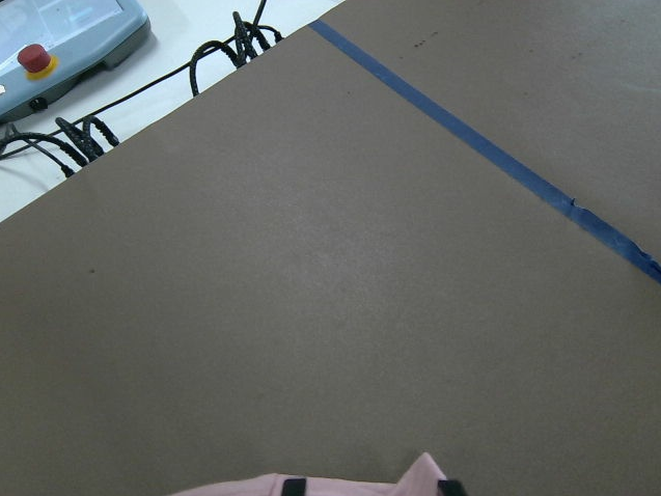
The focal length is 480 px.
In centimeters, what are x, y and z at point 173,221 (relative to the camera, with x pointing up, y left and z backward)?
(1.5, 9.1, -28.0)

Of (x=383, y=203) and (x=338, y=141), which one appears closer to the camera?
(x=383, y=203)

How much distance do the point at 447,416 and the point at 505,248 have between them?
87 millimetres

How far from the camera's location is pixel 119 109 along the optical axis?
1.635 ft

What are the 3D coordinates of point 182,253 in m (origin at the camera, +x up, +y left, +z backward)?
(-0.003, 0.083, -0.268)

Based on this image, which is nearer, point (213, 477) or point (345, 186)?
point (213, 477)

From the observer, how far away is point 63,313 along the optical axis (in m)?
0.260

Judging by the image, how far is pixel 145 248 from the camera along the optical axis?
274 millimetres

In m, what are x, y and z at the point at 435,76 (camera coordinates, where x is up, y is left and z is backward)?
(0.109, -0.067, -0.305)

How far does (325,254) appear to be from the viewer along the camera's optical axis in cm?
25.2

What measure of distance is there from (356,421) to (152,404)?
97 millimetres

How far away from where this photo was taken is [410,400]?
209mm

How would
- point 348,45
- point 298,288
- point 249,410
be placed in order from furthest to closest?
point 348,45 > point 298,288 > point 249,410

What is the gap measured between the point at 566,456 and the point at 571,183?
135 mm

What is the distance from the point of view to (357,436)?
20.5 cm

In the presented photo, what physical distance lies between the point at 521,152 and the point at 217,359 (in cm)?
19.5

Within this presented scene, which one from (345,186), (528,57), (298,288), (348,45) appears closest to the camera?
(298,288)

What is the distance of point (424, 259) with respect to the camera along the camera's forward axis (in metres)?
0.241

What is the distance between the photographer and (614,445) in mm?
187

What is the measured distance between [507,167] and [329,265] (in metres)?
0.111

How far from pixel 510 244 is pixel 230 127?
0.616ft

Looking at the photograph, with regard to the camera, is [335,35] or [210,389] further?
[335,35]

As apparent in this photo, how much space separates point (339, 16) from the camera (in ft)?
1.155
